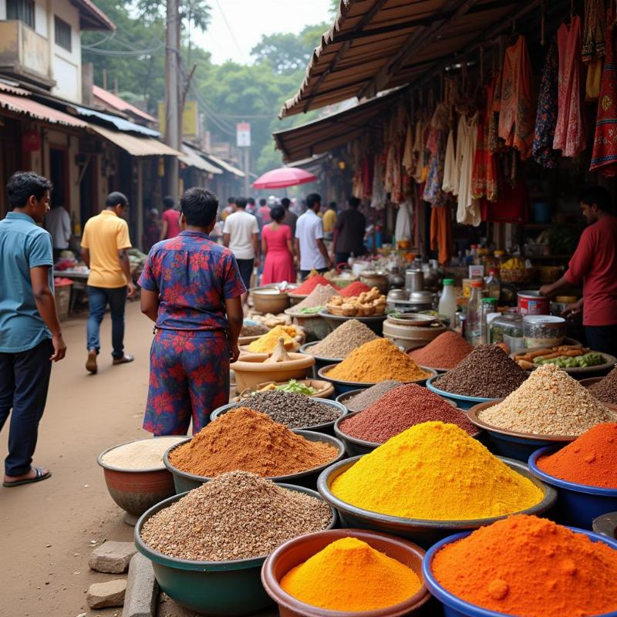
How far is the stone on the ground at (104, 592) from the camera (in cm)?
300.4
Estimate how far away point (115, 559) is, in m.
3.312
